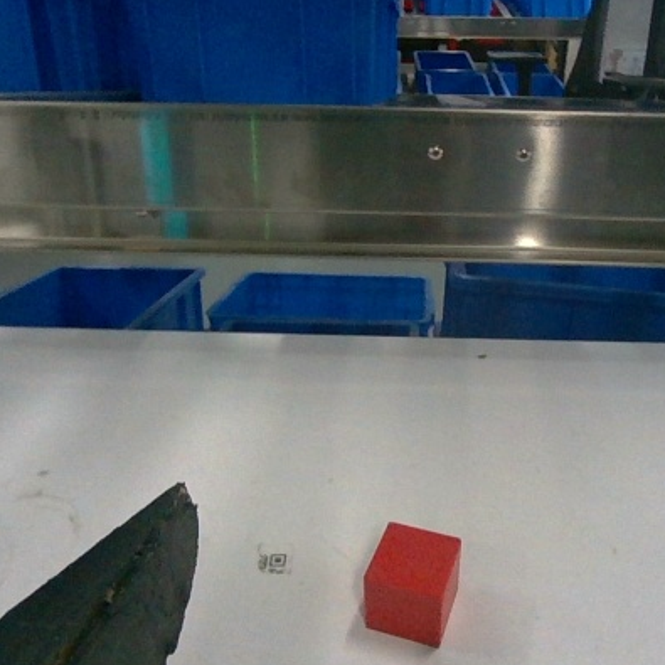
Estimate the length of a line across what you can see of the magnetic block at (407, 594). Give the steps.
Real span ≈ 4.8 cm
Endpoints: (396, 635), (425, 529)
Apparent span = √((425 − 396)² + (635 − 529)²) = 110 px
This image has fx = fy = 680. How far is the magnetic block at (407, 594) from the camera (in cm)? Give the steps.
Distance = focal length × real span ÷ apparent span = 680 × 4.8 ÷ 110 = 29.7 cm
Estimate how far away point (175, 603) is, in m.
0.091
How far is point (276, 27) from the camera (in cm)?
88.8
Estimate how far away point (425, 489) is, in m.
0.387
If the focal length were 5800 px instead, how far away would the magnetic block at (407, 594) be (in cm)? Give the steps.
Distance = focal length × real span ÷ apparent span = 5800 × 4.8 ÷ 110 = 253.1 cm
